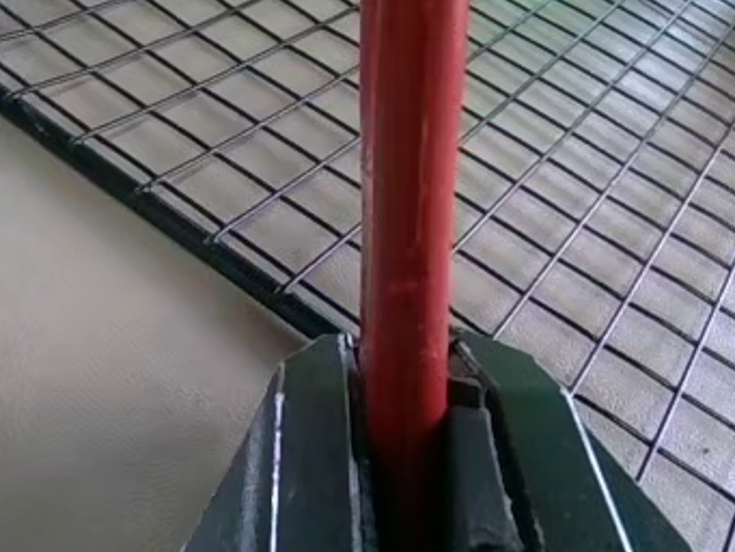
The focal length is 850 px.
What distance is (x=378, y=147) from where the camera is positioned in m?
0.067

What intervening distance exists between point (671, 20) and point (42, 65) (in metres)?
0.179

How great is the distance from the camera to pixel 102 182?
4.92 inches

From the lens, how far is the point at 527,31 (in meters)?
0.210

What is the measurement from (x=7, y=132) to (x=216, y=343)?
49mm

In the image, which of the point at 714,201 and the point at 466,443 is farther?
the point at 714,201

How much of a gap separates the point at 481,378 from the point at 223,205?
0.067 m

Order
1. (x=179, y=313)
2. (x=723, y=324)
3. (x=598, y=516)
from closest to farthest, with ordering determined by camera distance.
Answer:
(x=598, y=516) → (x=179, y=313) → (x=723, y=324)

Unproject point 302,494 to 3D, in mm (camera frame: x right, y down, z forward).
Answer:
(-5, 16, 61)

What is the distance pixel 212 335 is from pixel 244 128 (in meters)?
0.044

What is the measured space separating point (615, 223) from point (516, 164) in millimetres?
21

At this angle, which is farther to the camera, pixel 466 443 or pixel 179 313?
pixel 179 313

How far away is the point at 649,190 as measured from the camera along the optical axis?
175 millimetres

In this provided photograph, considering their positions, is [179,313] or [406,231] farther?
[179,313]

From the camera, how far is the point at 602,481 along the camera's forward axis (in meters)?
0.066

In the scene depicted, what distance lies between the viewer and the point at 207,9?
0.166 meters

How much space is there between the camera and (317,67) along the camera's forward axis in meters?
0.165

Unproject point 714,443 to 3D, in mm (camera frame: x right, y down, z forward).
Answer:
(51, 25, 130)

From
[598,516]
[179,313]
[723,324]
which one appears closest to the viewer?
[598,516]

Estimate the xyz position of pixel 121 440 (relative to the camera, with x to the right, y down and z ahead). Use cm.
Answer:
(-3.0, 2.0, 10.1)

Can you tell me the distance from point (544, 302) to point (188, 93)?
0.226 ft

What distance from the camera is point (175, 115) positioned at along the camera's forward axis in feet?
0.456

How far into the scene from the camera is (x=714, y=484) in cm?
12.4
